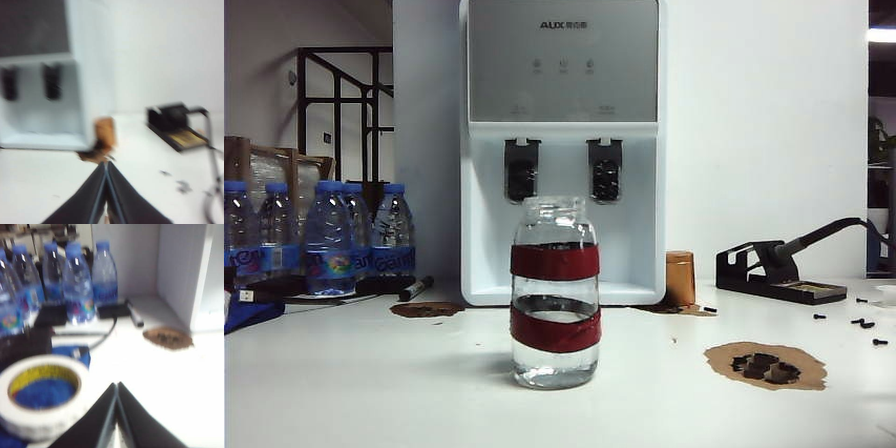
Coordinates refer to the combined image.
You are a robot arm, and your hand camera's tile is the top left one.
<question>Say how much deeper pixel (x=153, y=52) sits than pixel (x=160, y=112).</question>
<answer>By about 11.6 cm.</answer>
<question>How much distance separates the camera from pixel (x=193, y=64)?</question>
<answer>65.5 cm.</answer>
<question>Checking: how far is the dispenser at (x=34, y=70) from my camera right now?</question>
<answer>It's 48.0 cm away.</answer>
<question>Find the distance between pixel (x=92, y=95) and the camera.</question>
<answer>About 49.1 cm from the camera.</answer>
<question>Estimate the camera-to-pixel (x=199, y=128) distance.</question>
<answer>Maybe 58.6 cm.</answer>
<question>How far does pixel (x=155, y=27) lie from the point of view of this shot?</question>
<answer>62.9 cm from the camera.</answer>
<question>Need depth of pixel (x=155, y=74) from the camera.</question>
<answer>About 68.2 cm.</answer>
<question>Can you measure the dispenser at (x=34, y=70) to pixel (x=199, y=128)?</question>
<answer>That's roughly 45.0 cm.</answer>
